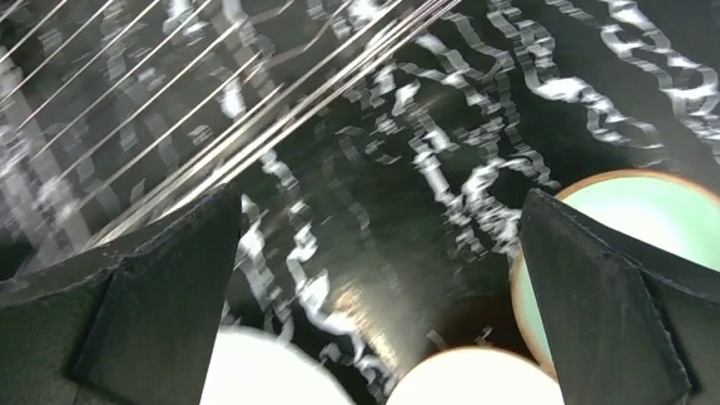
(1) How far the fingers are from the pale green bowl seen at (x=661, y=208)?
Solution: Looks like 7.0 inches.
